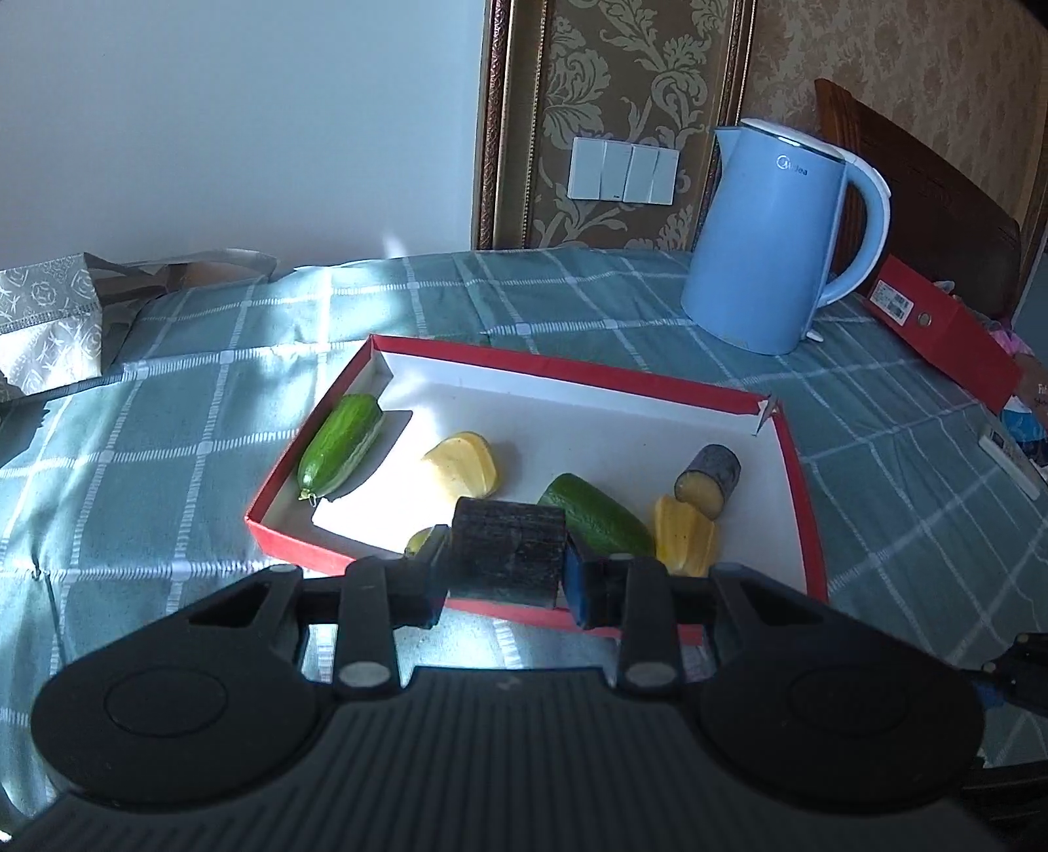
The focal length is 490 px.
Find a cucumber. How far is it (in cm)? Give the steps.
Position in the image: (340, 444)
Edge pixels: (316, 433), (359, 463)
Span in the image = √((359 − 316)² + (463 − 433)²) = 52 px
Physical span ≈ 3.2 cm
Depth = focal length × physical span / span in the image = 490 × 3.2 / 52 = 30.2 cm
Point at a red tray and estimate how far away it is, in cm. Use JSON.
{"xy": [800, 485], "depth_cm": 27.3}
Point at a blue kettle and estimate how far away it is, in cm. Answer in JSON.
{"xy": [772, 238], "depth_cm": 40.5}
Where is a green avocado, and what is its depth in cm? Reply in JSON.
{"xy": [602, 525], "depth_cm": 24.8}
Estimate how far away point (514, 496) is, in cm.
29.4
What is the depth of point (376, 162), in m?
0.551
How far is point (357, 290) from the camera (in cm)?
47.5
